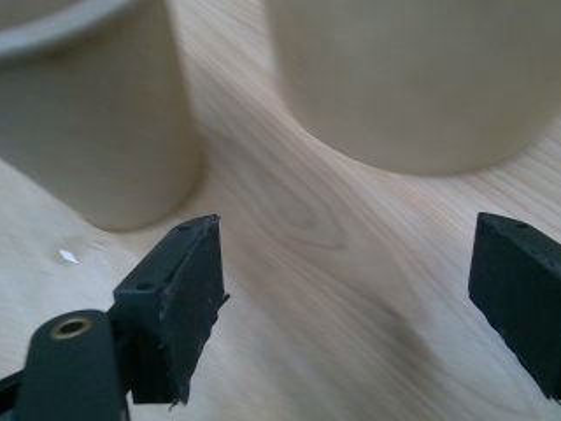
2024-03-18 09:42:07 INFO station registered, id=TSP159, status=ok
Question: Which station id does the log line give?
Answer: TSP159

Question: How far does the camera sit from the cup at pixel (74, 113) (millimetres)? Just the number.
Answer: 94

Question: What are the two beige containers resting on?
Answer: They are resting on a surface with a wood-grain pattern.

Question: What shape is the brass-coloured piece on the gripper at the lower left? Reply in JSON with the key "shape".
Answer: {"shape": "ring"}

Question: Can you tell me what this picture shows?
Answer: A close-up from a gripper with two black fingers, facing two blurry beige cup-like containers on a light wood-grain surface.

